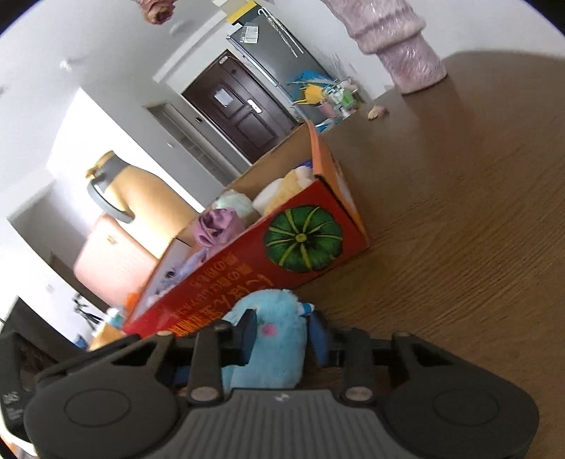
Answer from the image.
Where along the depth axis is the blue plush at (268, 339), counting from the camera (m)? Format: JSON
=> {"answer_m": 0.131}
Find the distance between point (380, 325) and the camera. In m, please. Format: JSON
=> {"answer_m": 0.143}
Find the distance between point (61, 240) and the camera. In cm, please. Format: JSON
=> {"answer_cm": 310.5}
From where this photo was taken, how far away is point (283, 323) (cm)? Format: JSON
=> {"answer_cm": 13.5}
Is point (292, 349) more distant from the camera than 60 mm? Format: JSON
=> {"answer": true}
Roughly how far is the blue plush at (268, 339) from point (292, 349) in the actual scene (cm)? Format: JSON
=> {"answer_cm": 1.3}
